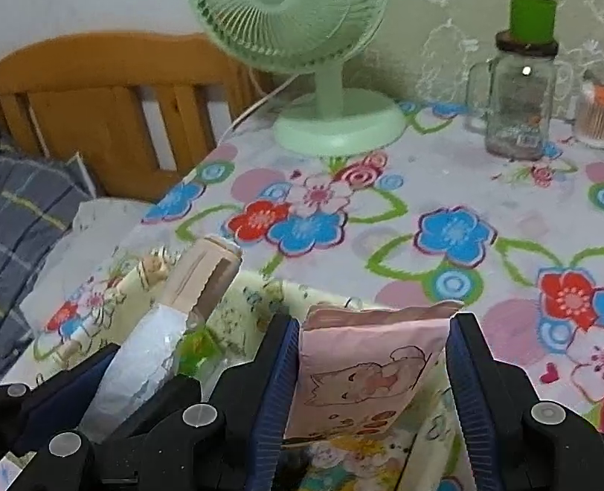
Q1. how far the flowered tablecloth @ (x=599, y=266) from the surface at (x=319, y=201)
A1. 28.0cm

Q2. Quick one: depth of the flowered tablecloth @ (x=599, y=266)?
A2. 33.9cm

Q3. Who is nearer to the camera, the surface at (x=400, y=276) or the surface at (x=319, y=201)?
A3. The surface at (x=400, y=276)

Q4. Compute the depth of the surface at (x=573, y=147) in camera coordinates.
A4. 49.1cm

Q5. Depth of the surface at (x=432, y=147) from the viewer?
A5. 52.5cm

